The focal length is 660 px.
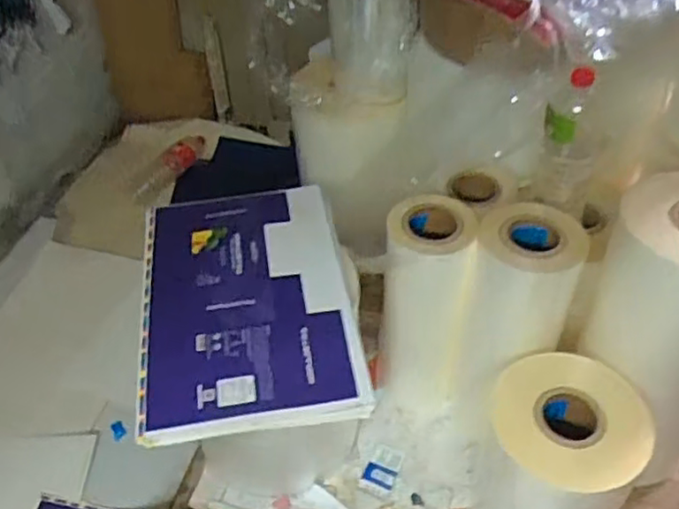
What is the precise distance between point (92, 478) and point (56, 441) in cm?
12.3

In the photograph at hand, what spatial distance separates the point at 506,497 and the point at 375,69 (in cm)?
80.6

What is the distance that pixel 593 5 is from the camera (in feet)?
3.196

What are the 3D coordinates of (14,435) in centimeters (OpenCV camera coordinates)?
(-69.9, 38.9, 141.9)

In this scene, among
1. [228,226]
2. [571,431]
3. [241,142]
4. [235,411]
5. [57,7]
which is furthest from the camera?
[241,142]

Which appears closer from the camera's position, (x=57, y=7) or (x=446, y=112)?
(x=446, y=112)

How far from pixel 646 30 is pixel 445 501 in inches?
32.52

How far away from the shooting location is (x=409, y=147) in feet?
3.888

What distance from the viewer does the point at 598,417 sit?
922 millimetres

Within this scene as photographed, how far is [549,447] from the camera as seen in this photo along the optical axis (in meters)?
0.873

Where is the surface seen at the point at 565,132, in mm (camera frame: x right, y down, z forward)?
(327, -176, 954)

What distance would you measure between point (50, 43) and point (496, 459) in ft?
5.490

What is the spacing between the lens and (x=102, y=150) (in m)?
2.060

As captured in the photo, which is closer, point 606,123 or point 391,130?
point 606,123

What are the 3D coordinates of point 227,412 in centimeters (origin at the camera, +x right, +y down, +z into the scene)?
(-14.1, 19.9, 83.1)

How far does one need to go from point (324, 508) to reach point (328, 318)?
401 millimetres

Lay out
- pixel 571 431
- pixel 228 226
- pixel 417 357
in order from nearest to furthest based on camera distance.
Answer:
pixel 571 431 < pixel 228 226 < pixel 417 357

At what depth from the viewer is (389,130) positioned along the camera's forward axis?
1.277 metres

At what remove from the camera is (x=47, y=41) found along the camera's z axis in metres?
1.913

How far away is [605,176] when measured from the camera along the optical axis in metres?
1.085

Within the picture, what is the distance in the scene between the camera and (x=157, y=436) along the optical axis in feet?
2.669

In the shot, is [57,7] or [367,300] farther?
[57,7]

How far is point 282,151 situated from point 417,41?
110.9 cm
